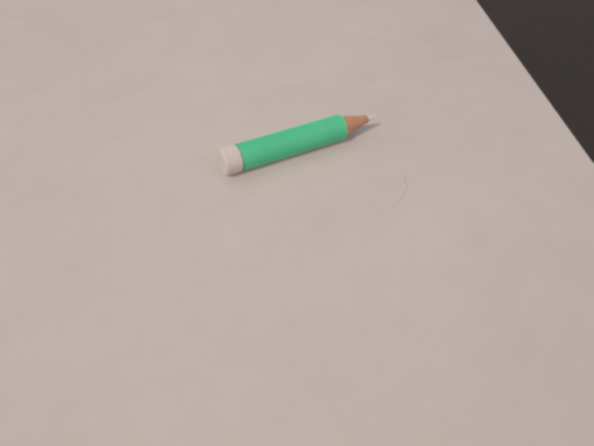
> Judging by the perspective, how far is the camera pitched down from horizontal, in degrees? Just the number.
39
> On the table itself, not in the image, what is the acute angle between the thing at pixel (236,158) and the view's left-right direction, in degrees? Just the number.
29
